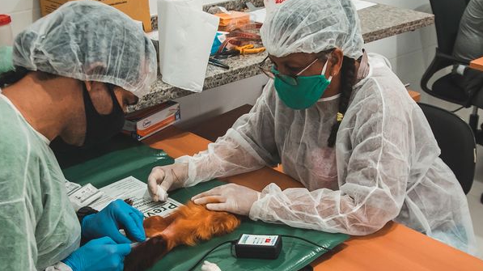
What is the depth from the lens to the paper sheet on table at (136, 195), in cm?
174.9
